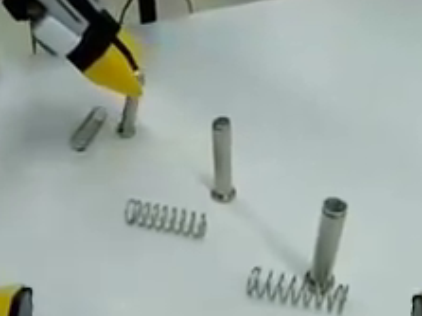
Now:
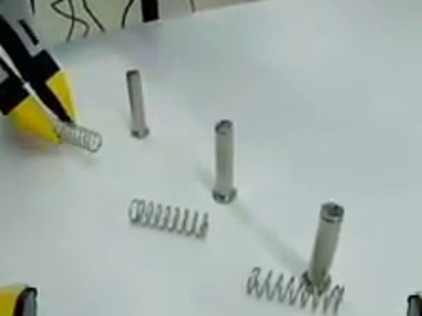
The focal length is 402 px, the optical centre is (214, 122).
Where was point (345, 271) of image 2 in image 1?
[349, 271]
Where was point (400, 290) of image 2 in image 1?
[405, 289]
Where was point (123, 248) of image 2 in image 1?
[120, 248]
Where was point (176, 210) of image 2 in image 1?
[174, 211]
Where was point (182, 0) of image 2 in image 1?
[180, 2]
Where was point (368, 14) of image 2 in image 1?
[367, 13]
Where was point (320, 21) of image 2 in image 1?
[318, 21]
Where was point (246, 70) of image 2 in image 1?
[245, 70]
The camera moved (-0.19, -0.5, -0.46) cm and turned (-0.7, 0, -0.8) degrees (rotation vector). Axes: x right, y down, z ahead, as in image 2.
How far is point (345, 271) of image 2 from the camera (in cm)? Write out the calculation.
Same point in image 1: (349, 271)
Lens distortion: too large to triangulate
Depth ≈ 21.7 cm
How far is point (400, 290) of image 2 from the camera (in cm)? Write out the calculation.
Same point in image 1: (405, 289)
Lens distortion: too large to triangulate
Depth ≈ 20.0 cm
